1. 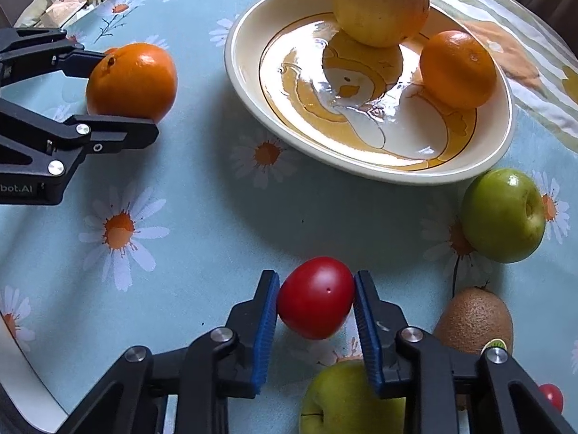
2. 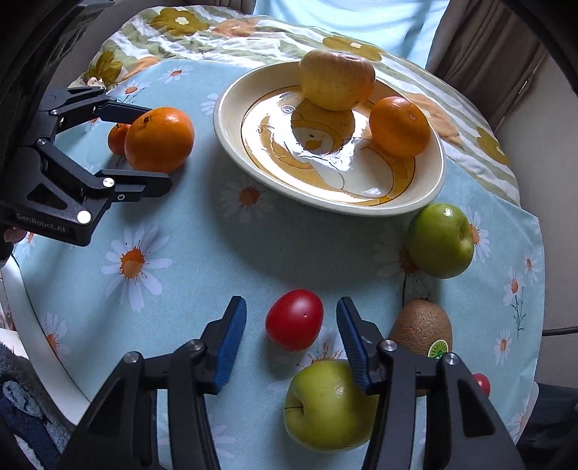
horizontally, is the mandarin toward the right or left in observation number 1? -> Left.
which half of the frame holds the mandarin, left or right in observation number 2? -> Right.
